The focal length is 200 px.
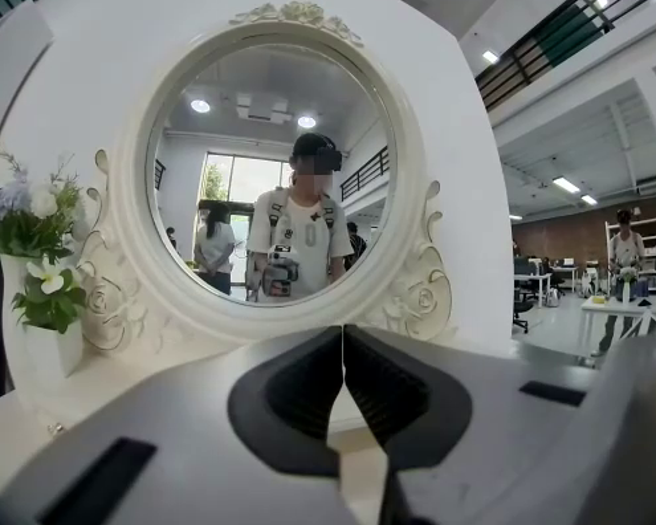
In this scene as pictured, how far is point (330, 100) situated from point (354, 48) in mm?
141

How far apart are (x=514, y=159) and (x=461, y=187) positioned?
3.280m

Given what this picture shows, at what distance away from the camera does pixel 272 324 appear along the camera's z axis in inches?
10.60

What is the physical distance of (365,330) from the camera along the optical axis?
104 millimetres

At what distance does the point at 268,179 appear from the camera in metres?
0.316

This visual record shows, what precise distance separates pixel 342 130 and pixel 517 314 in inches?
158.86

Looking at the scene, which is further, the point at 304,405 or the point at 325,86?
the point at 325,86

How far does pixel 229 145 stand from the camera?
0.295 metres

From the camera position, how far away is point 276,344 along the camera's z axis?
0.299 ft

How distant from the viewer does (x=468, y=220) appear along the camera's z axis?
0.404m

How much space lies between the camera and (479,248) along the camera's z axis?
0.418 meters

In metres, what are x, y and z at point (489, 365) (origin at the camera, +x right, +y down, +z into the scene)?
(0.058, 0.041, 0.058)

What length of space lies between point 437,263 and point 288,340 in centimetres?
34.3

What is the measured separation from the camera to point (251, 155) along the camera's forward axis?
0.307 meters

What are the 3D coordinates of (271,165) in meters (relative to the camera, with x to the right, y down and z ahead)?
(-0.103, -0.168, 0.316)

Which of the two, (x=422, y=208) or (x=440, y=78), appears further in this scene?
(x=440, y=78)

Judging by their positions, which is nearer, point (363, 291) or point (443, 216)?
point (363, 291)

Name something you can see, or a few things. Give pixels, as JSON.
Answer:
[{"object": "round white-framed mirror", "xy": [272, 165]}]
